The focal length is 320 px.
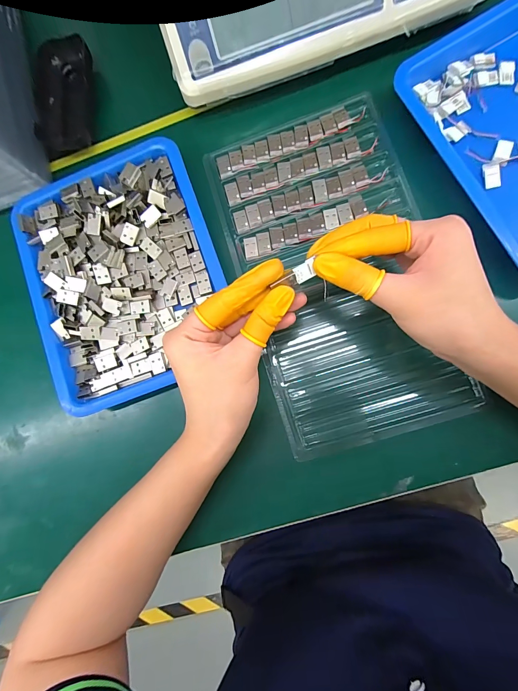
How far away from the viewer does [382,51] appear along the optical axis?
285 millimetres

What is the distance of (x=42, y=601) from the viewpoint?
0.236 m

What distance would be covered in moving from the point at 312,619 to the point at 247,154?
0.417m

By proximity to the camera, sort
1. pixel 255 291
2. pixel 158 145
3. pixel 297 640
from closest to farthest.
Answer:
pixel 255 291 < pixel 297 640 < pixel 158 145

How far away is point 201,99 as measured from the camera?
0.287 m

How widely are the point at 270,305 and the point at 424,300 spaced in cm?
9.1

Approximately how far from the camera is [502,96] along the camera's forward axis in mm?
275

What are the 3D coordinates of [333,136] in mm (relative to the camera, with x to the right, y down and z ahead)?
(67, -189, 290)

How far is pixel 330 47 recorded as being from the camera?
0.892 ft

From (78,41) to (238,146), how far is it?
192mm

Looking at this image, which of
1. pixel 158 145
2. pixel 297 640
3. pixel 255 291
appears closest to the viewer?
pixel 255 291

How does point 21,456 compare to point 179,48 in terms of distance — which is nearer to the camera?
point 179,48

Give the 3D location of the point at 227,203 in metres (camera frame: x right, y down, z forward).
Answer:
(-0.029, -0.131, 0.297)

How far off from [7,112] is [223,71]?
0.191 metres

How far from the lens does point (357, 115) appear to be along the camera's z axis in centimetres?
28.7

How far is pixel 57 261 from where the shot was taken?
0.289 metres

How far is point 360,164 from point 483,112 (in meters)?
0.110

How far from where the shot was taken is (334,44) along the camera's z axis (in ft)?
0.888

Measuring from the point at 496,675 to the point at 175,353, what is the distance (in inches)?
10.64

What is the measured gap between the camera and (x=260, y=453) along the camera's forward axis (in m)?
0.276

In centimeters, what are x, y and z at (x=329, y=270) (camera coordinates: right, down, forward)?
(4.4, -4.6, 19.8)
